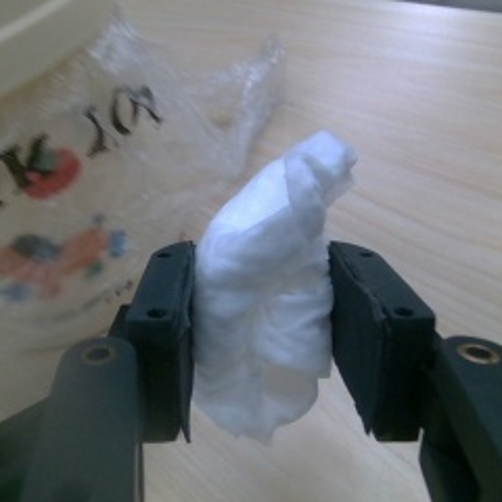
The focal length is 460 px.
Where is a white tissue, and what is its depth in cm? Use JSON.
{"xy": [262, 295], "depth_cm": 9.4}
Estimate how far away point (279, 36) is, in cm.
39.8
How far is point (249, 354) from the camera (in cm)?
9.5
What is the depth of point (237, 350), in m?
0.09
